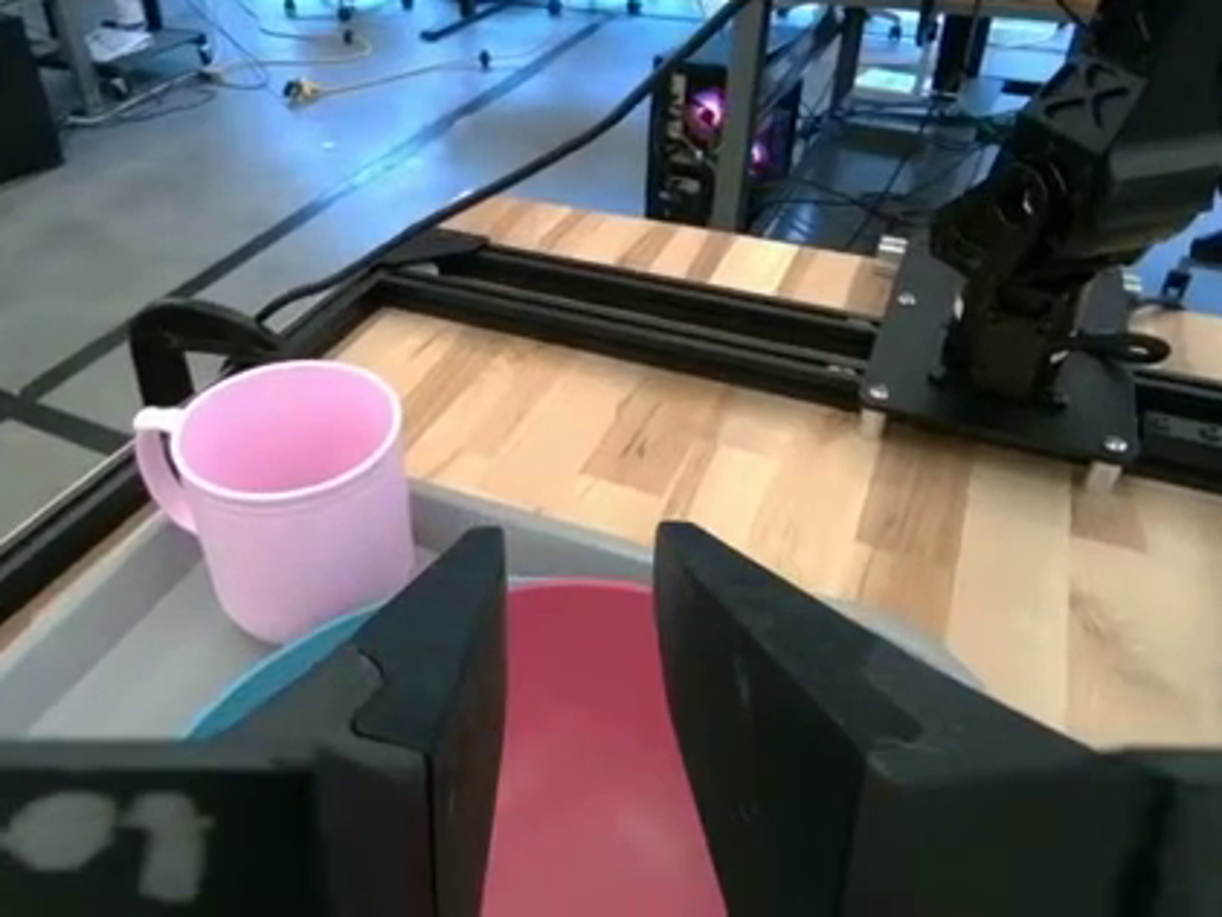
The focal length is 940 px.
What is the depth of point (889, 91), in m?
3.048
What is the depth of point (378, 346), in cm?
57.9
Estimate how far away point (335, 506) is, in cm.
33.3
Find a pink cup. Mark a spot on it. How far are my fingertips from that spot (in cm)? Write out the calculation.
Where the fingertips would meet: pixel (589, 567), depth ≈ 11.0 cm
Pink cup: pixel (297, 494), depth ≈ 32.4 cm
Ahead = object depth - fingertip depth = 32.4 - 11.0 = 21.4 cm
Right of the fingertips ≈ -8.0 cm
Down from the fingertips ≈ 1.2 cm
Total distance = √(ahead² + right² + down²) = √(21.4² + (-8.0)² + 1.2²) = 22.9 cm
